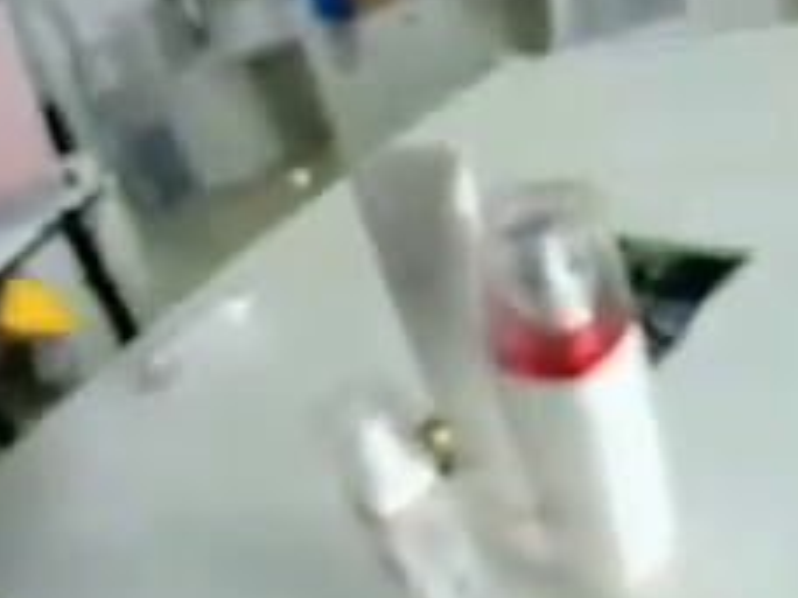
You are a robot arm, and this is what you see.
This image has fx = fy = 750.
I'm about to grab the small bottle at (568, 354). How wide is it?
A: 1.2 inches
B: 1.9 inches
B
Estimate how far from the lens the small bottle at (568, 354) is.
A: 8.5 inches
B: 2.0 inches
C: 4.1 inches
A
